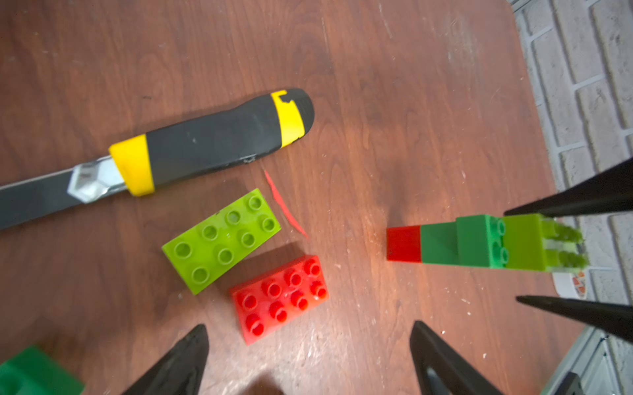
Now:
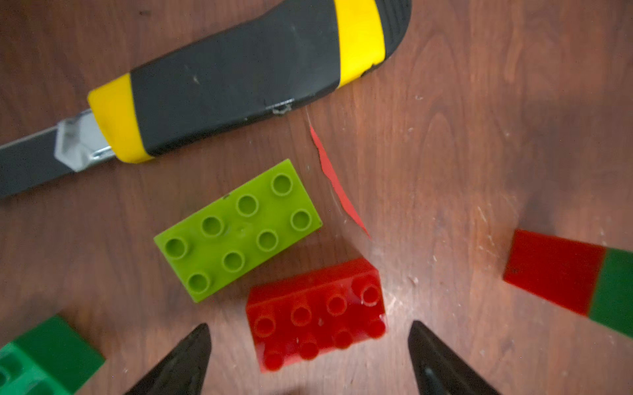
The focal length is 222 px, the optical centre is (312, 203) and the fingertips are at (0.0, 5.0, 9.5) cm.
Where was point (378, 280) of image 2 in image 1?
[318, 262]
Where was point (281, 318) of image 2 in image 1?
[261, 294]
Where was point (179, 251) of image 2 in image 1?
[185, 253]
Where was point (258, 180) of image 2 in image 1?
[240, 200]
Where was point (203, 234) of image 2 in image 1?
[204, 238]
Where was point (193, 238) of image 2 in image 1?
[196, 242]
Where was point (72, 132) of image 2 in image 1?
[89, 172]
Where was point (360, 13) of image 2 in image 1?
[289, 111]
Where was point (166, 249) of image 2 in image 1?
[175, 252]
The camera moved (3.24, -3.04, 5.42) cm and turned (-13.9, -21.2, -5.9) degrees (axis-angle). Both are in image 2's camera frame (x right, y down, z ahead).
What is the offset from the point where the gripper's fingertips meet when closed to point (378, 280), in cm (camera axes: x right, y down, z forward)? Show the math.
Match in image 1: (318, 262)
Lens distortion: small
With the camera's turn undone = (318, 262) rotated by (13.9, 21.2, 5.9) degrees = (400, 213)
Shift in y = 213 − 280 = -67 px
Pixels from centre = 213 − 203 = 10 px
Depth = (focal length × move down − pixels from centre × move ahead) / shift = (222 × (-3.04) − 10 × 5.42) / (-67) = (-674.88 − 54.2) / (-67) = -729.08 / (-67) = 10.9 cm
Right of the camera ≈ 3.2 cm
Down from the camera ≈ 3.5 cm
From the fingertips = (right, down, depth) − fingertips = (3.2, 3.5, 10.9) − (0.0, 5.0, 9.5) = (3.2, -1.5, 1.4) cm
Between the fingers? no
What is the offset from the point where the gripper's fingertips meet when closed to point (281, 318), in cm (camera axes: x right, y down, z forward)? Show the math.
Match in image 1: (261, 294)
Lens distortion: small
With the camera's turn undone = (261, 294) rotated by (13.9, 21.2, 5.9) degrees = (339, 233)
Shift in y = 233 − 318 = -85 px
Pixels from centre = 233 − 203 = 30 px
Depth = (focal length × move down − pixels from centre × move ahead) / shift = (222 × (-3.04) − 30 × 5.42) / (-85) = (-674.88 − 162.6) / (-85) = -837.48 / (-85) = 9.9 cm
Right of the camera ≈ -1.3 cm
Down from the camera ≈ 4.8 cm
From the fingertips = (right, down, depth) − fingertips = (-1.3, 4.8, 9.9) − (0.0, 5.0, 9.5) = (-1.3, -0.2, 0.4) cm
Between the fingers? yes
